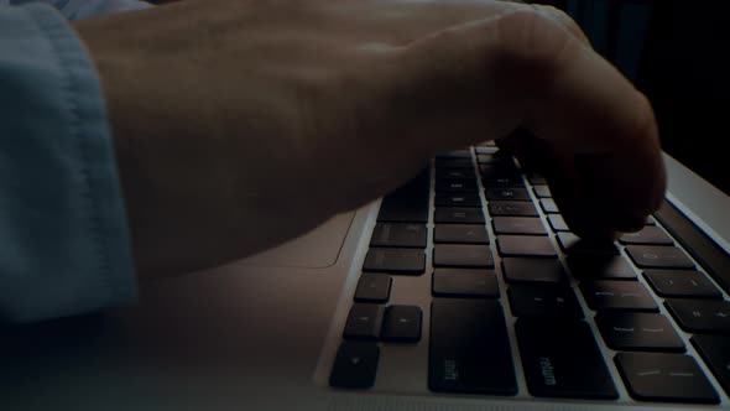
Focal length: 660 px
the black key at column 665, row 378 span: 0.7 inches
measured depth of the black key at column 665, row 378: 4.5 inches
